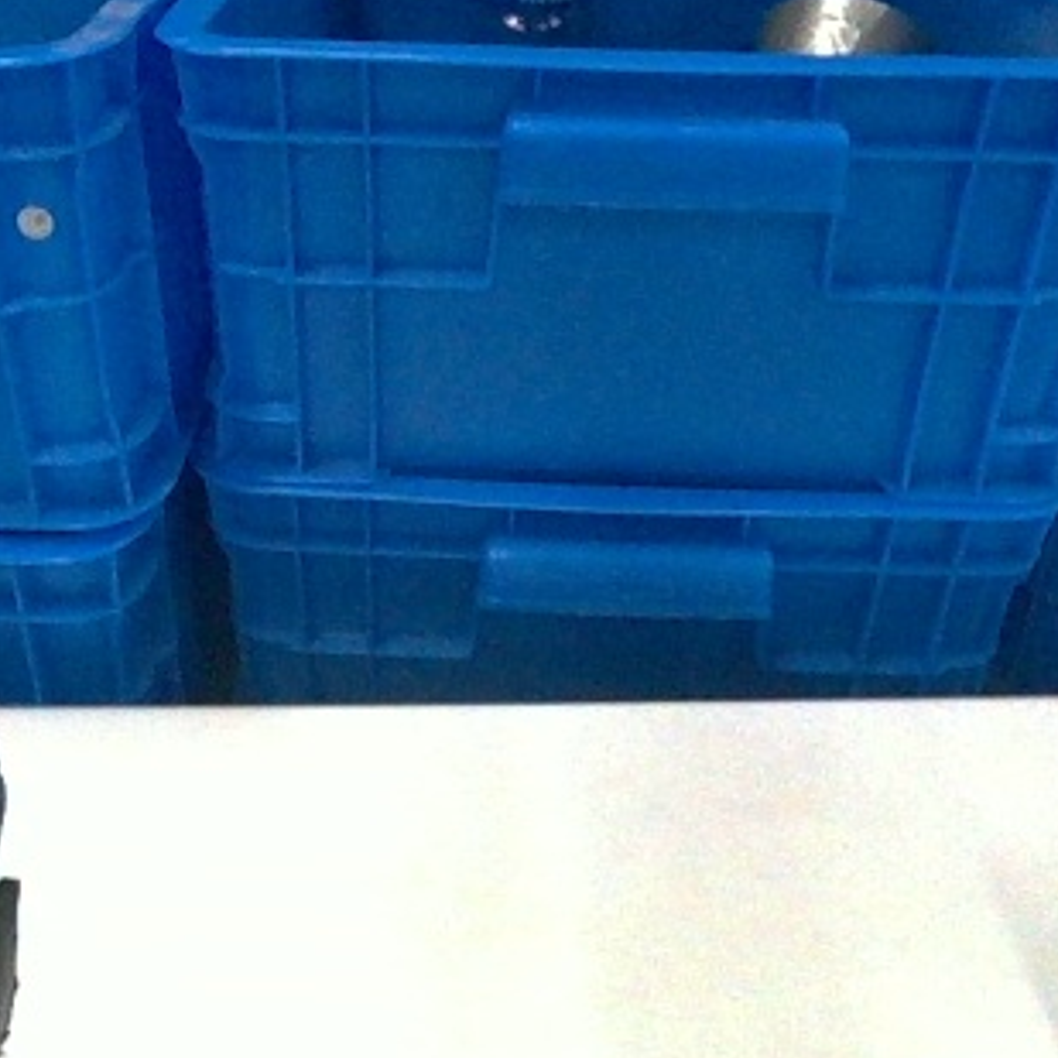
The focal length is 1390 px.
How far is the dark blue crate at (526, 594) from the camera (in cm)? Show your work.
Real size ≈ 29.2 cm
Opposite edges: (234, 585), (1004, 610)
Size in the image = sqrt((1004 - 234)^2 + (610 - 585)^2) = 770 px
Distance from the camera = focal length * real size / size in the image = 1390 * 29.2 / 770 = 52.7 cm
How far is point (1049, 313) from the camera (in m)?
0.460
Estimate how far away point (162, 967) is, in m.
0.385
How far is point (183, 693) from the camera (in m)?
0.554
